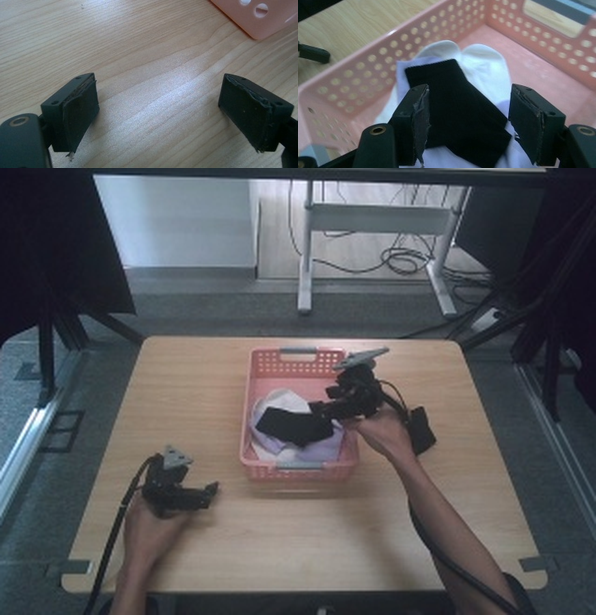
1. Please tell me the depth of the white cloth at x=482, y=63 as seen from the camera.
0.256 metres
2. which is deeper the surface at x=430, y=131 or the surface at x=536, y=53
The surface at x=536, y=53
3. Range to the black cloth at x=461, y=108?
0.206 metres
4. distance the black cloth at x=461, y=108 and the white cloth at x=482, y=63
0.084 metres
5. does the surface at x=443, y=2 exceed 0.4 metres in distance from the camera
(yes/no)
No
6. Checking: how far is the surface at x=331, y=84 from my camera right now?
0.193 metres
